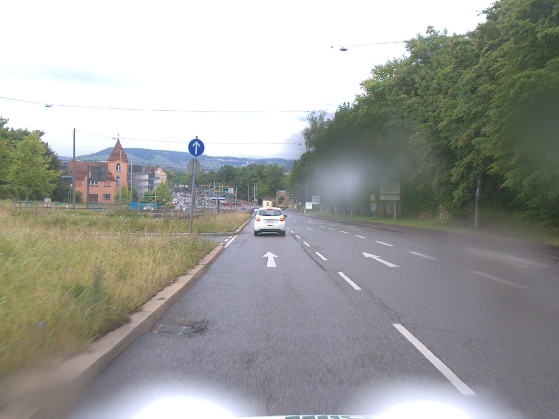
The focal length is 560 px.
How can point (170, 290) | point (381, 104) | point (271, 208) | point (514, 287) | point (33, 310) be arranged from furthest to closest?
point (381, 104), point (271, 208), point (514, 287), point (170, 290), point (33, 310)

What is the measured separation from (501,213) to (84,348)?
32138 mm

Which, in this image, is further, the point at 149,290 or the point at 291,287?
the point at 291,287

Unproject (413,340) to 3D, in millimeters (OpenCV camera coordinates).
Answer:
(1557, 1450, 6493)

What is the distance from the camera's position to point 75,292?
6.40 m

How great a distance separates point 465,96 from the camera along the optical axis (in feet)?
106

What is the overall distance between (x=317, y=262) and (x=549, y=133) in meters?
8.66

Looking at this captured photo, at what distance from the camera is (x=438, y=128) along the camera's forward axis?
3530 centimetres

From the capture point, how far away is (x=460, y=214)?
132 feet

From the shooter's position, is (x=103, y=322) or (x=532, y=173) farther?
(x=532, y=173)

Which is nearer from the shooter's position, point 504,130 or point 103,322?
point 103,322

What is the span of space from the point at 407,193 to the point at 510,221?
27.6 m

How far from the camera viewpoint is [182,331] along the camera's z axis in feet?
23.8

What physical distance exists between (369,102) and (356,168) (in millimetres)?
10422

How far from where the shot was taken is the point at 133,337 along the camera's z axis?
631 centimetres

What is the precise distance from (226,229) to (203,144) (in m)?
10.8

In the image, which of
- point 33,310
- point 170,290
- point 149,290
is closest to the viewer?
point 33,310

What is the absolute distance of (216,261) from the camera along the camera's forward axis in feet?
51.5

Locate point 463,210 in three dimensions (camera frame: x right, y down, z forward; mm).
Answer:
(13102, 63, 39625)

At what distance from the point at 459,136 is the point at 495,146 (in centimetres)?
599

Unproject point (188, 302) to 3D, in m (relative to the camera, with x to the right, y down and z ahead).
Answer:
(-1.45, 1.41, 9.07)

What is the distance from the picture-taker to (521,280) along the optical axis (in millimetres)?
11719

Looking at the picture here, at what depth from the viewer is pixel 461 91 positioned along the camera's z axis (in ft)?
122
